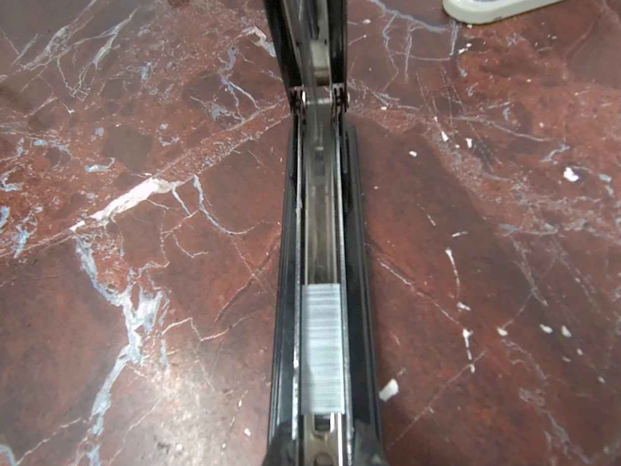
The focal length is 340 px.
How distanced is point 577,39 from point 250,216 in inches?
7.45

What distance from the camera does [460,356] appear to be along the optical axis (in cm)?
11.3

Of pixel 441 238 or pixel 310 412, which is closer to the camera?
pixel 310 412

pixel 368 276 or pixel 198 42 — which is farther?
pixel 198 42

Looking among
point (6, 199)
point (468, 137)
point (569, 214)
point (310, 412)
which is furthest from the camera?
point (6, 199)

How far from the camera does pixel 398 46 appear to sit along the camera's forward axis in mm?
191

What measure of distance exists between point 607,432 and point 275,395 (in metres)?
0.103

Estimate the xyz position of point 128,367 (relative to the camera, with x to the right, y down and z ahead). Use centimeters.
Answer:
(-6.9, 4.8, 12.8)

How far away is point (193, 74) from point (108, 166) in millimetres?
70

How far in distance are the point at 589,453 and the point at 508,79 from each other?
0.502ft

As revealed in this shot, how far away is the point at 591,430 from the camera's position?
0.323 ft

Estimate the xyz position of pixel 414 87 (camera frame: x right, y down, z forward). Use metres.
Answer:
(0.054, -0.070, 0.175)

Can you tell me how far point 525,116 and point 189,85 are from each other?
17.9cm

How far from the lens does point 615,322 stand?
0.111 metres

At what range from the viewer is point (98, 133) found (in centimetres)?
19.2

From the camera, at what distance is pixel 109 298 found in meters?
0.143

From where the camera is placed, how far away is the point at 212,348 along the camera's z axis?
0.127m

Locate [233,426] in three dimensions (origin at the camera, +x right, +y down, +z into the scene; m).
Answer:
(-0.026, 0.062, 0.113)

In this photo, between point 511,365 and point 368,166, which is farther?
point 368,166

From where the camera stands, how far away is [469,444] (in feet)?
0.332

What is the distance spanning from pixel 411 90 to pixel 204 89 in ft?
0.377

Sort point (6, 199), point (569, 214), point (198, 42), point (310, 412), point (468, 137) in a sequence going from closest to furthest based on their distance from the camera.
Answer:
point (310, 412)
point (569, 214)
point (468, 137)
point (6, 199)
point (198, 42)

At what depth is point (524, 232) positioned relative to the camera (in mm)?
131
